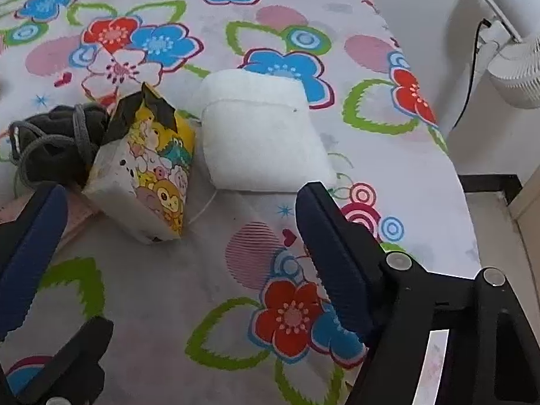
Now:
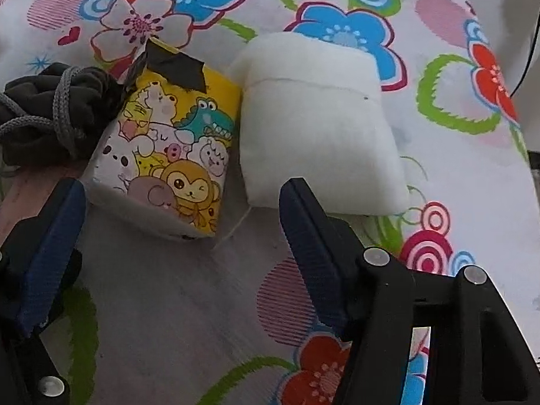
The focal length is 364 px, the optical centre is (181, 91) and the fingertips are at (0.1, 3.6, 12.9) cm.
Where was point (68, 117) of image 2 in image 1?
[88, 135]
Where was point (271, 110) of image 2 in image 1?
[223, 121]
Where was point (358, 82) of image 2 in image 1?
[289, 100]
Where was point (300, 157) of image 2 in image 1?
[247, 152]
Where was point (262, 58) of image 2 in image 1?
[215, 86]
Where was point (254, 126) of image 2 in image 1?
[212, 133]
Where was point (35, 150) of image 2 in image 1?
[58, 163]
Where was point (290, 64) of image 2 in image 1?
[236, 89]
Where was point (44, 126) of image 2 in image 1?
[67, 143]
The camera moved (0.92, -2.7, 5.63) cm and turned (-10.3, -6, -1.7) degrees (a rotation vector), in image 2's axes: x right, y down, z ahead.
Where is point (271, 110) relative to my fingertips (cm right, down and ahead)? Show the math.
Match in image 1: (223, 121)
Lens distortion: small
With the camera's turn undone = (223, 121) rotated by (10.3, 6, 1.7) degrees = (262, 57)
Shift in y = 57 − 110 = -53 px
Pixels from centre = 57 − 91 = -34 px
Depth = (focal length × move down − pixels from centre × move ahead) / shift = (364 × (-2.7) − (-34) × 5.63) / (-53) = (-982.8 − (-191.42)) / (-53) = -791.38 / (-53) = 14.9 cm
Right of the camera = (x − centre x) × depth / focal length = (271 − 181) × 14.9 / 364 = 3.7 cm
Down from the camera = (y − centre y) × depth / focal length = (110 − 91) × 14.9 / 364 = 0.8 cm
Offset = (right, down, depth) − fingertips = (3.7, 0.8, 14.9) − (0.1, 3.6, 12.9) = (3.6, -2.8, 2.0) cm
If I closed now, would that point be between the fingertips? no
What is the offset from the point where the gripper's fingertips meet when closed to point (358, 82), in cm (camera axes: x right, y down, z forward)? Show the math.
Match in image 1: (289, 100)
Lens distortion: large, but it mostly cancels out here
With the camera's turn undone = (289, 100) rotated by (10.3, 6, 1.7) degrees = (334, 37)
Shift in y = 37 − 82 = -45 px
Pixels from centre = 37 − 91 = -54 px
Depth = (focal length × move down − pixels from centre × move ahead) / shift = (364 × (-2.7) − (-54) × 5.63) / (-45) = (-982.8 − (-304.02)) / (-45) = -678.78 / (-45) = 15.1 cm
Right of the camera ≈ 8.0 cm
Down from the camera ≈ -0.4 cm
Offset = (right, down, depth) − fingertips = (8.0, -0.4, 15.1) − (0.1, 3.6, 12.9) = (7.9, -4.0, 2.2) cm
If I closed now, would that point be between the fingertips? no
